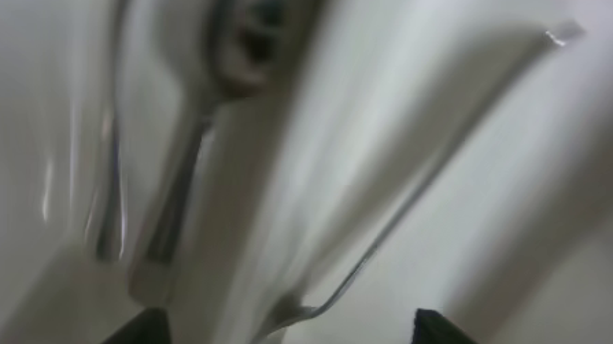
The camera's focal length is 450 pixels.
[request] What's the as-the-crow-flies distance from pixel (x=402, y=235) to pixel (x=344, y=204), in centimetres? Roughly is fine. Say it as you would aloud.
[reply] two centimetres
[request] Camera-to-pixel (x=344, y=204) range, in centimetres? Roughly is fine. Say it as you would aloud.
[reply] sixteen centimetres
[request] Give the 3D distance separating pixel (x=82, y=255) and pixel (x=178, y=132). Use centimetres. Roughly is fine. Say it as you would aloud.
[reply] nine centimetres
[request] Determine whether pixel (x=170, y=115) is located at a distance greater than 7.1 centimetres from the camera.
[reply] yes
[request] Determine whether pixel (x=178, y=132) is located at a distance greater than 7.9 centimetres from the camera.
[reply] yes
